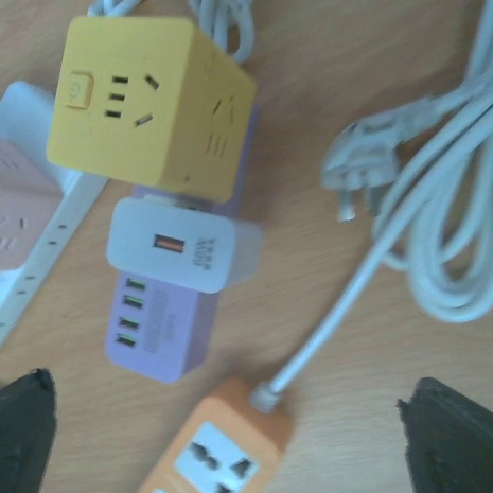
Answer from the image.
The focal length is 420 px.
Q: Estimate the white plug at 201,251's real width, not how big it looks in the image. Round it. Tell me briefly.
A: roughly 3 cm
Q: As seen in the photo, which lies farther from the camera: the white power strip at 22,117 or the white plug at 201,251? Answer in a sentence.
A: It would be the white power strip.
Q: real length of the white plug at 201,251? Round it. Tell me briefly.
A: About 6 cm.
